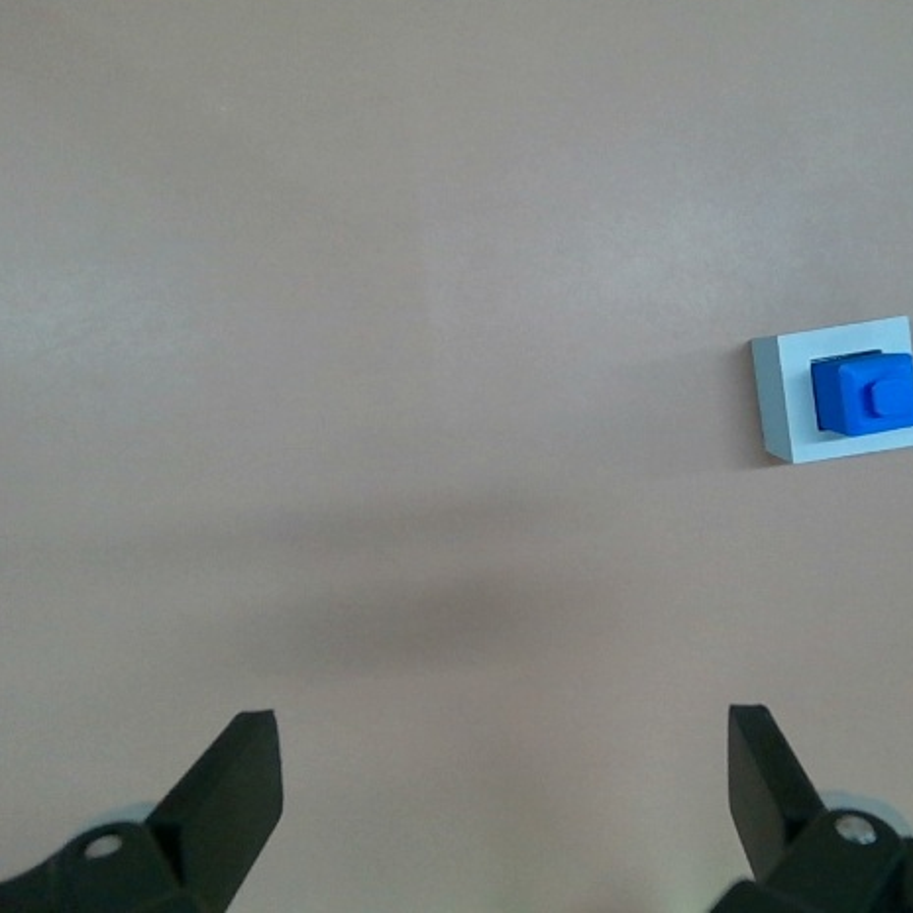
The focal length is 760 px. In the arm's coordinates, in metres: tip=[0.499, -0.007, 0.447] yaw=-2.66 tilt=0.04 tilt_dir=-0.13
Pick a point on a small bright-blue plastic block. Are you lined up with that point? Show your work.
Small bright-blue plastic block: pixel (866, 391)
Going straight down, the gripper lands at: (566, 448)
Gap right in the image ≈ 0.188 m
Gap up in the image ≈ 0.047 m
Image right, in the arm's axes = (cos(yaw), sin(yaw)) = (cos(-2.66), sin(-2.66)) = (-0.886, -0.463)
Image up, in the arm's axes = (-sin(yaw), cos(yaw)) = (0.463, -0.886)
Move = gap right * image right + gap up * image up = 0.188 * (-0.886, -0.463) + 0.047 * (0.463, -0.886) = (-0.145, -0.129) m
New position = tip + move = (0.499, -0.007) + (-0.145, -0.129) = (0.354, -0.136) m
Distance to move = sqrt((-0.145)^2 + (-0.129)^2) = 0.194 m
Lined up (within 0.02 m)? 0.194 >= 0.02, so no
